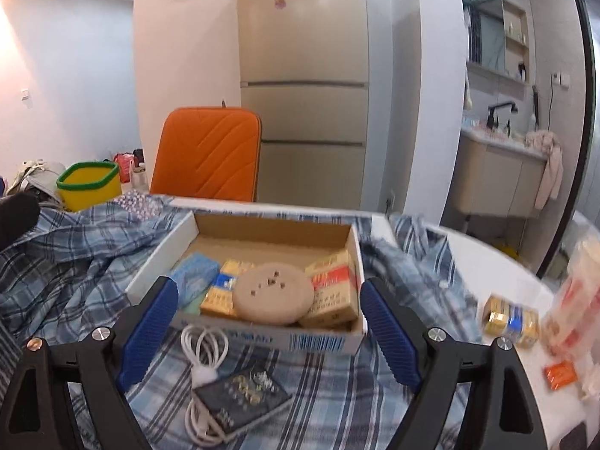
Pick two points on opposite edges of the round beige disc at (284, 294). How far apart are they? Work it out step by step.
Physical size ~ 8.0 cm
Edges: (232, 294), (314, 294)
Apparent size = 314 - 232 = 82 px
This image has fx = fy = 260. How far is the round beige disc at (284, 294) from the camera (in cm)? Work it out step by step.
Distance = focal length * physical size / apparent size = 260 * 8.0 / 82 = 25.4 cm
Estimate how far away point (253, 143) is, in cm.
52.0
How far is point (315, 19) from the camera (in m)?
0.82
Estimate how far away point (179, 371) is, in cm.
20.2
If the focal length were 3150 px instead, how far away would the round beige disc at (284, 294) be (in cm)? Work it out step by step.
Distance = focal length * physical size / apparent size = 3150 * 8.0 / 82 = 307.3 cm
